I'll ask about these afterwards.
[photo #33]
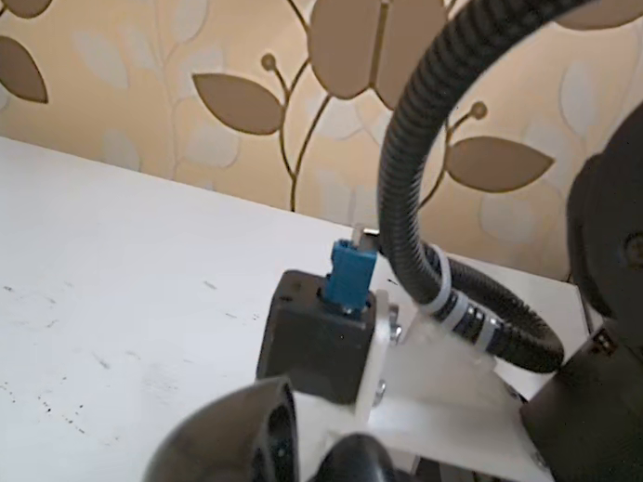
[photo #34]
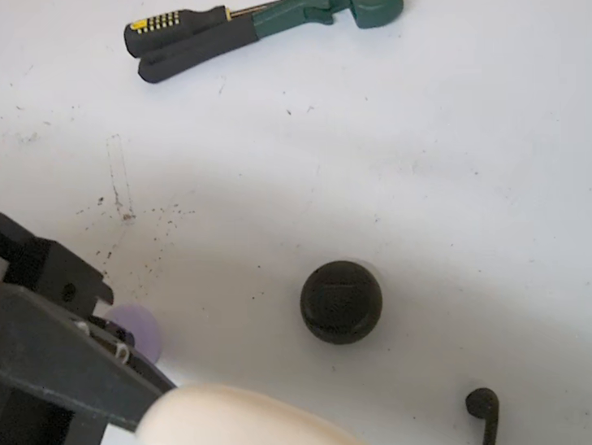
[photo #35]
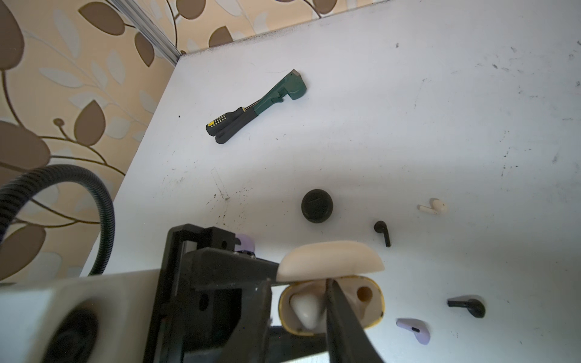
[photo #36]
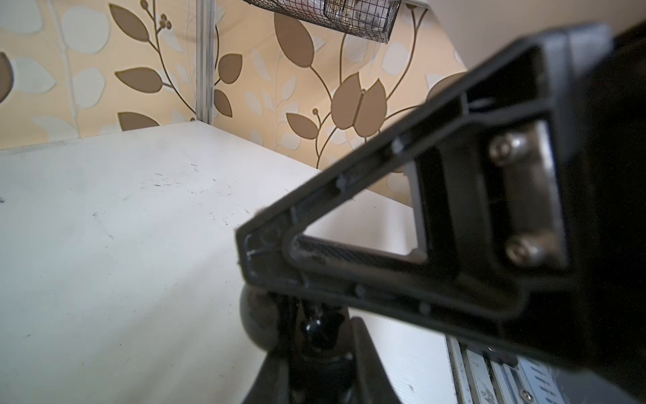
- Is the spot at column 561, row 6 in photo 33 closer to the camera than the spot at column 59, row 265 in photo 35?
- yes
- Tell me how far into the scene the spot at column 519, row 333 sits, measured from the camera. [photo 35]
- roughly 206 millimeters
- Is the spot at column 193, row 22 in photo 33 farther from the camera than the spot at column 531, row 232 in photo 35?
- yes
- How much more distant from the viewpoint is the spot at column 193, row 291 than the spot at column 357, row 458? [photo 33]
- roughly 408 millimeters
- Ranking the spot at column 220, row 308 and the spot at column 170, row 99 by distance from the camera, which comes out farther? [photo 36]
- the spot at column 170, row 99
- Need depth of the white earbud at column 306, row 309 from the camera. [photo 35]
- roughly 96 millimeters
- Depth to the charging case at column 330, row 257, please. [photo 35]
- roughly 97 millimeters
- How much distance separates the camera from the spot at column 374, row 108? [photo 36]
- roughly 598 millimeters
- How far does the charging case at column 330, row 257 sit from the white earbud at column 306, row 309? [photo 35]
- roughly 25 millimeters
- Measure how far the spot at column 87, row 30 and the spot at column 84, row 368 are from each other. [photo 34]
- roughly 487 millimeters
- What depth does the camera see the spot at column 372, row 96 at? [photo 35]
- roughly 368 millimeters
